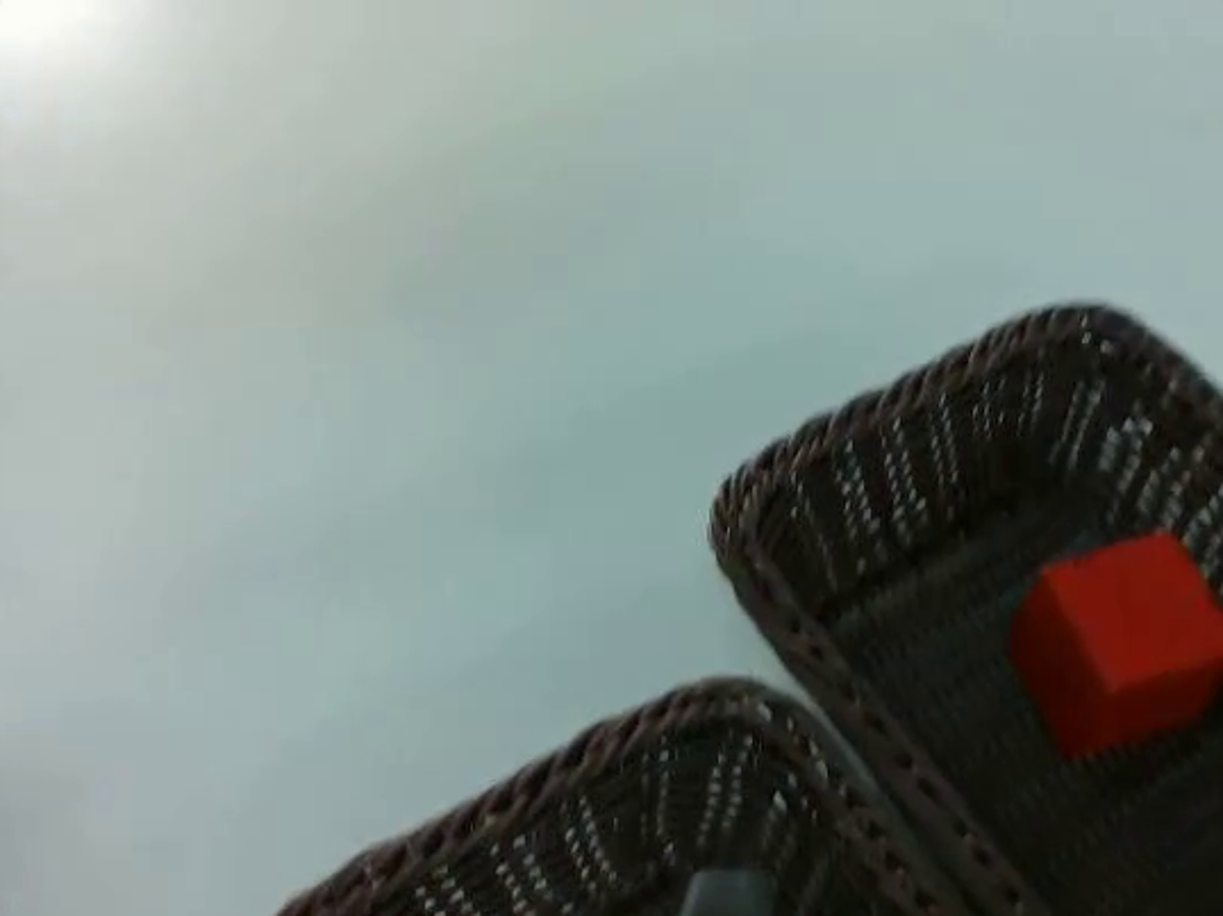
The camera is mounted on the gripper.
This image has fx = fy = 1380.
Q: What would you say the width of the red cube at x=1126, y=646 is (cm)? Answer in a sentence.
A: A grasp on the red cube at x=1126, y=646 requires a jaw opening of about 7.0 cm.
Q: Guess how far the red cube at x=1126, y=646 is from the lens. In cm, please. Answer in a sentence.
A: The scene depth at the red cube at x=1126, y=646 is 44.2 cm.
